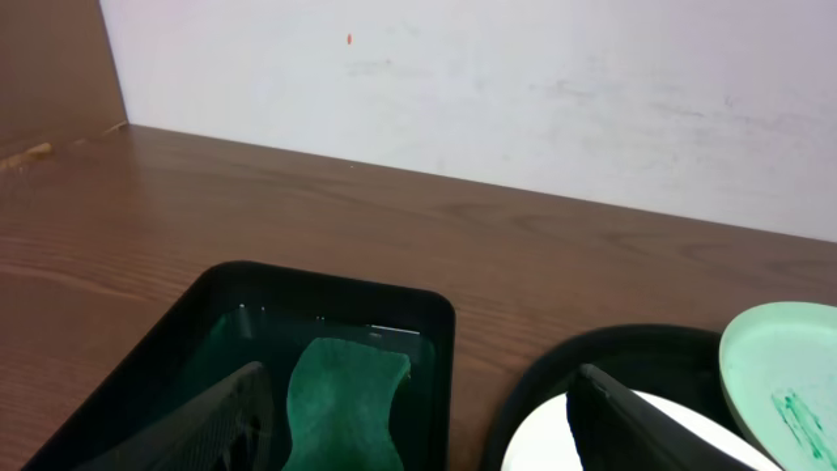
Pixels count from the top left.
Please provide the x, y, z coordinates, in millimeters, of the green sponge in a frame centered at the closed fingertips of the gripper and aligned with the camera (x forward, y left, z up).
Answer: 163, 44, -52
